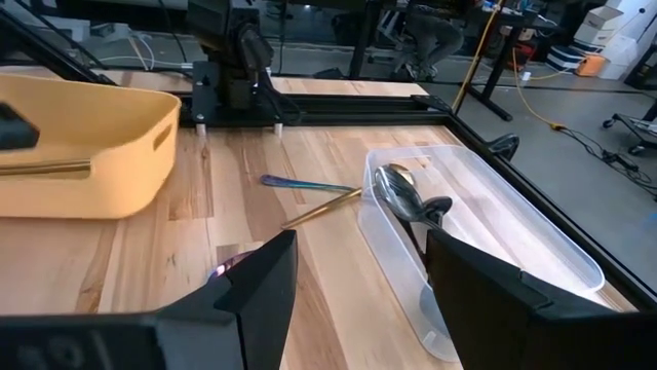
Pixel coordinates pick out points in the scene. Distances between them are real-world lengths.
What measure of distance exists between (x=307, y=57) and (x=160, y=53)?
4.296ft

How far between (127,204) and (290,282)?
283 mm

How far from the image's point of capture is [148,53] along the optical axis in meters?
2.223

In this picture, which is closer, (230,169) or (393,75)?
(230,169)

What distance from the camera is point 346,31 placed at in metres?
3.356

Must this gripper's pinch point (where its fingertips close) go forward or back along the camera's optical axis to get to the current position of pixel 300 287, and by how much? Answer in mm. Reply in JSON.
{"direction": "forward", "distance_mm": 189}

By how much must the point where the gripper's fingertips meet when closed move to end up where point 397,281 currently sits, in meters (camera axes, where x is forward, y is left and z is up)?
(0.203, -0.048, -0.072)

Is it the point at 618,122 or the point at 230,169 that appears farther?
the point at 618,122

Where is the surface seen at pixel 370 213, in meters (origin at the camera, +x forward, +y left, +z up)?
(0.346, -0.036, -0.030)

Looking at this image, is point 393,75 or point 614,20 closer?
point 393,75

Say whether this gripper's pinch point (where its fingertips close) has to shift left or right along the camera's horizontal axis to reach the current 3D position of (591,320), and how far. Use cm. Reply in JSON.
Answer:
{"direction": "right", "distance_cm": 2.6}

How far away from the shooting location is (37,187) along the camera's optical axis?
281mm

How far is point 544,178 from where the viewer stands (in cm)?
228.3

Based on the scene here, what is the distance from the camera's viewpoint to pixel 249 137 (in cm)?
47.2

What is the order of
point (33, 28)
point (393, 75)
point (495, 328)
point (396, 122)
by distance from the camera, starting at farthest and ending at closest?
point (393, 75), point (396, 122), point (33, 28), point (495, 328)

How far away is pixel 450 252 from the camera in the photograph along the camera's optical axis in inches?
3.43

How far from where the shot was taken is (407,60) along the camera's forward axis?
3.191 meters

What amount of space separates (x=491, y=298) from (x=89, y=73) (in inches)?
19.85

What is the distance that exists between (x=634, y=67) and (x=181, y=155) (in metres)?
5.725

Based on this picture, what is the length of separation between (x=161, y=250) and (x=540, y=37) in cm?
522.1

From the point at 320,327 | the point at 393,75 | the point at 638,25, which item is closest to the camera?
the point at 320,327

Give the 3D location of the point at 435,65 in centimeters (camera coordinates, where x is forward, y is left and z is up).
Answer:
(336.7, -102.2, 120.9)

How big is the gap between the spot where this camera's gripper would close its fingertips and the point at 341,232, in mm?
252

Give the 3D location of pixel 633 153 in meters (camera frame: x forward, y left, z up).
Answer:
(2.768, -2.508, 0.259)

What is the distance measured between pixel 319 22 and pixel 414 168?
330.0cm

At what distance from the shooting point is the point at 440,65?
3.473 m

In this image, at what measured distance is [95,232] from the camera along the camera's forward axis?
1.002 feet
